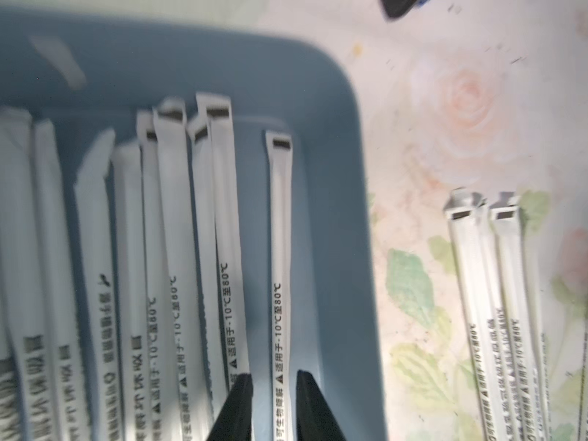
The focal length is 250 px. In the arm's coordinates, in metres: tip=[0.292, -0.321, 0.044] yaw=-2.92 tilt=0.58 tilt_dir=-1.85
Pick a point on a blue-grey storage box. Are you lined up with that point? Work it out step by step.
Blue-grey storage box: pixel (196, 61)
Going straight down, the gripper lands at: (256, 346)
Gap right in the image ≈ -0.028 m
Gap up in the image ≈ 0.112 m
Image right, in the arm's axes = (cos(yaw), sin(yaw)) = (cos(-2.92), sin(-2.92)) = (-0.976, -0.220)
Image up, in the arm's axes = (-sin(yaw), cos(yaw)) = (0.220, -0.976)
Move = gap right × image right + gap up × image up = -0.028 × (-0.976, -0.220) + 0.112 × (0.220, -0.976) = (0.052, -0.103) m
New position = tip + move = (0.292, -0.321) + (0.052, -0.103) = (0.344, -0.424) m
Distance to move = √(0.052² + (-0.103)²) = 0.115 m
Lined up (within 0.02 m)? 0.115 ≥ 0.02, so no
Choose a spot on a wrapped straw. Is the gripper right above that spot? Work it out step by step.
Wrapped straw: pixel (279, 248)
Going straight down, the gripper lands at: (256, 346)
Gap right in the image ≈ 0.013 m
Gap up in the image ≈ 0.045 m
Image right, in the arm's axes = (cos(yaw), sin(yaw)) = (cos(-2.92), sin(-2.92)) = (-0.976, -0.220)
Image up, in the arm's axes = (-sin(yaw), cos(yaw)) = (0.220, -0.976)
Move = gap right × image right + gap up × image up = 0.013 × (-0.976, -0.220) + 0.045 × (0.220, -0.976) = (-0.003, -0.047) m
New position = tip + move = (0.292, -0.321) + (-0.003, -0.047) = (0.289, -0.368) m
Distance to move = √((-0.003)² + (-0.047)²) = 0.047 m
Lined up (within 0.02 m)? 0.047 ≥ 0.02, so no
